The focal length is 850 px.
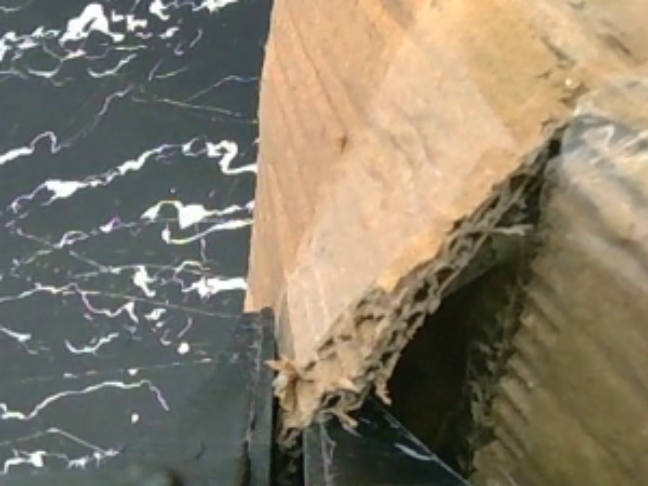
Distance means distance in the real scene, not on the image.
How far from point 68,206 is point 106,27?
0.132 metres

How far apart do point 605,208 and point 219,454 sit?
0.044m

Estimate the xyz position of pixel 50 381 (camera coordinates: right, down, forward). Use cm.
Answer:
(-16.8, 8.5, 51.3)

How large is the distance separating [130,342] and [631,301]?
1.445ft

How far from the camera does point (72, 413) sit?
1.639 ft

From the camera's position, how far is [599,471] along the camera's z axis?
91mm

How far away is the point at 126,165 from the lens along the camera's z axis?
53.8cm

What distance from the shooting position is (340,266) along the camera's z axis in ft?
0.348

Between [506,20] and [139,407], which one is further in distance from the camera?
[139,407]

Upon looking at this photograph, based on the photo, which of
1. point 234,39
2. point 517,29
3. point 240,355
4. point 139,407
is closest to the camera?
point 517,29

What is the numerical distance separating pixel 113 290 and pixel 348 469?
1.487ft

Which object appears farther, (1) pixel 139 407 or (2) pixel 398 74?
(1) pixel 139 407

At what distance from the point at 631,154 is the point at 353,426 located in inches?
1.59

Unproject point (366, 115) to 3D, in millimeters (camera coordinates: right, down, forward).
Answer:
(5, -17, 111)

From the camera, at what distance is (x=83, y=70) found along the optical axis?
22.86 inches

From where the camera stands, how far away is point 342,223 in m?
0.110

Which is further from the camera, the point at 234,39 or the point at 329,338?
the point at 234,39

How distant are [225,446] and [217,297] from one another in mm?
400

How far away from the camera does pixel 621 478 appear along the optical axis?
0.291 ft

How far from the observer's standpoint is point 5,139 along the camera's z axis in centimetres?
59.5

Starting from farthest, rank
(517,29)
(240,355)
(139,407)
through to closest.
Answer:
(139,407)
(240,355)
(517,29)

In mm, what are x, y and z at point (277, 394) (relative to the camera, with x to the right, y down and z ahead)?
(-6, 18, 100)

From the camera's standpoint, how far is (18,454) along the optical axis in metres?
0.508
